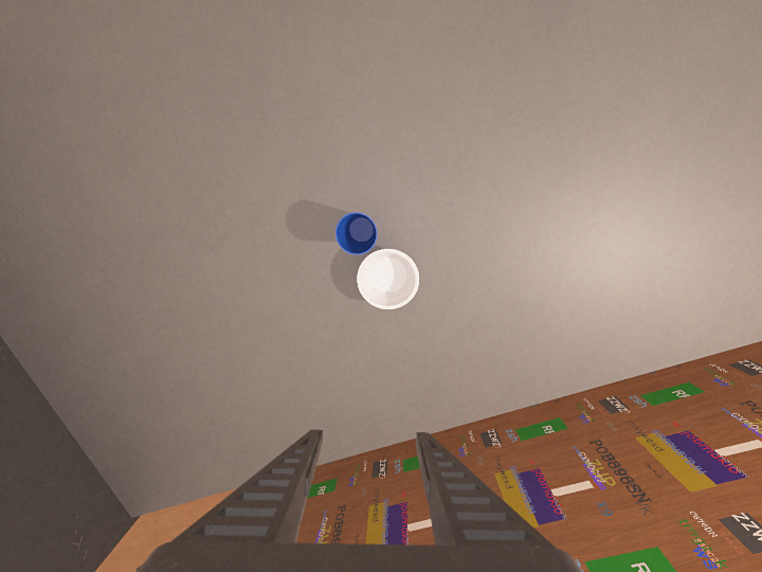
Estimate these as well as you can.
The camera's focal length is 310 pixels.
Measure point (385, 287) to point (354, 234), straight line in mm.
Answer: 87 mm
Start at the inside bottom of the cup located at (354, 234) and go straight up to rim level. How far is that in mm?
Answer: 57 mm
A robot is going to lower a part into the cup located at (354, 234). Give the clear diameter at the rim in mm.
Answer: 48 mm
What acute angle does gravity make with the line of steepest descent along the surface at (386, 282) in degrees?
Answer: 90 degrees
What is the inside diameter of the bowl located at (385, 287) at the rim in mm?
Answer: 73 mm
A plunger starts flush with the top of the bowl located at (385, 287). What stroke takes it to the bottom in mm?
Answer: 27 mm
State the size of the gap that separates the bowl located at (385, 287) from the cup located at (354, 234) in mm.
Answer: 10 mm
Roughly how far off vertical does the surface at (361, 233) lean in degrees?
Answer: 90 degrees
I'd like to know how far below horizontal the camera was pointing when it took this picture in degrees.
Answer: 75 degrees
